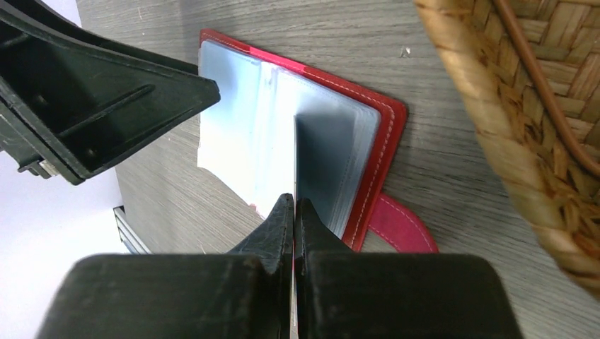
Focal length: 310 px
> The surface at [349, 186] vs the surface at [259, 218], which is nearer the lens?
surface at [349, 186]
> Tell me: the surface at [424, 246] or the surface at [162, 205], which is nearer the camera?
surface at [424, 246]
> Distance of the surface at [410, 217] from the lens? (Unit: centimeters)
13.1
> How far off is the surface at [336, 111] from whoever took this picture? (Unit: centimeters)
14.1
> What is the true 3D distance from the surface at [174, 105] to the surface at [410, 217]? (Unit: centimeters)
13.5
> Tell me the distance from the viewpoint to the surface at [174, 105]. (Unit: centimeters)
16.8
